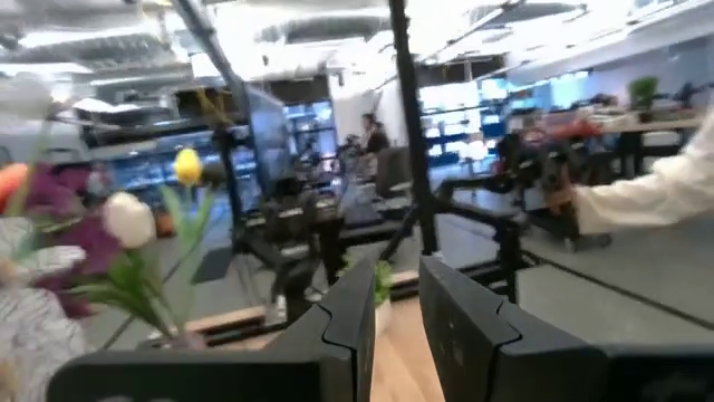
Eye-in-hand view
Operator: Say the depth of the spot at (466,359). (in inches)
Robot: 2.7
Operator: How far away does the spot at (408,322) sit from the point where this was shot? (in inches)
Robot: 32.2
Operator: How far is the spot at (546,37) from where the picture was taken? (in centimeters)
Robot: 518.1
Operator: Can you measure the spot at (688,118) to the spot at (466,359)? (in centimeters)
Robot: 438.1
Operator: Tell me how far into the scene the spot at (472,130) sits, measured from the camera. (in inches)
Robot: 211.6
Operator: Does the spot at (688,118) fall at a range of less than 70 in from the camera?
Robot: No.
